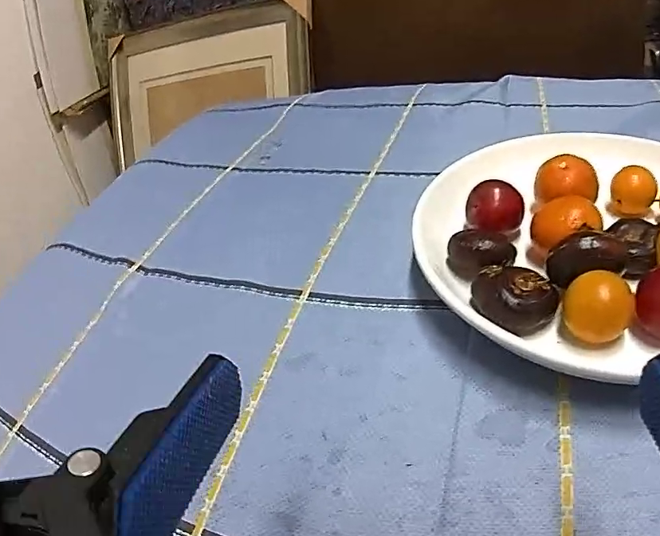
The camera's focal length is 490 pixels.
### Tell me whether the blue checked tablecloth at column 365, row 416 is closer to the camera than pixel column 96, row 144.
Yes

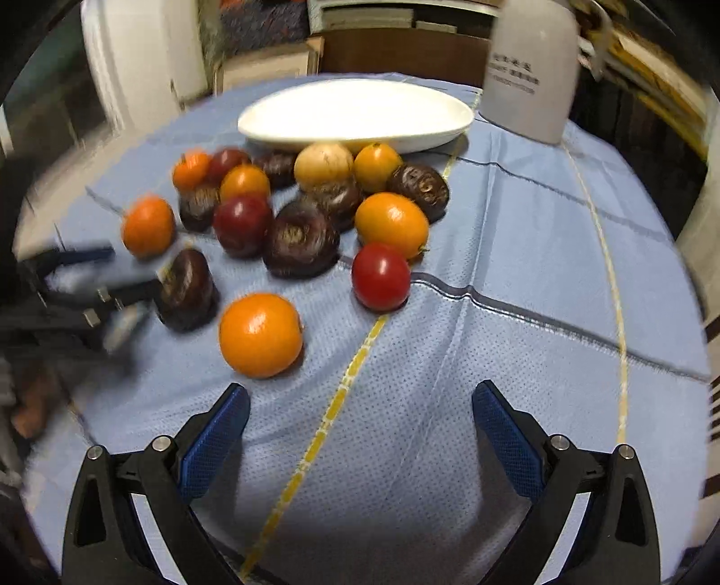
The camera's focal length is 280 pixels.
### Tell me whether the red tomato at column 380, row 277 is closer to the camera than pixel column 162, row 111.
Yes

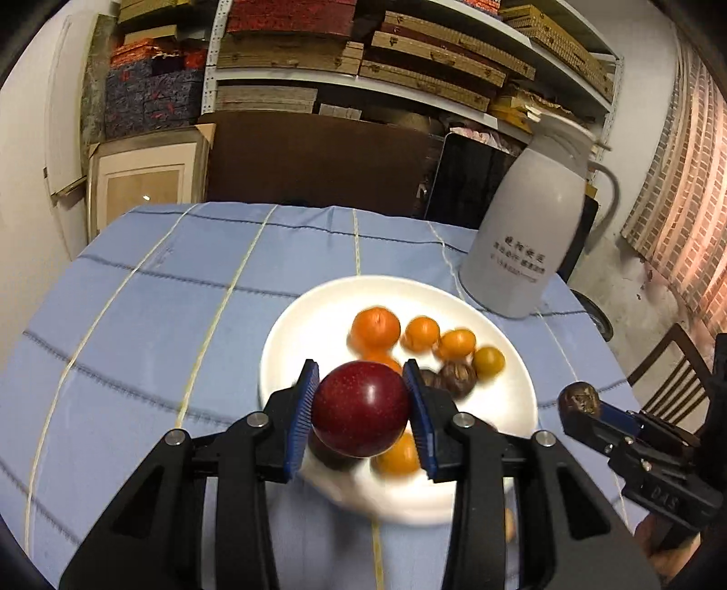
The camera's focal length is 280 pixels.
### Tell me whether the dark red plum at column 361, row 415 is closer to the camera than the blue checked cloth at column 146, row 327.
Yes

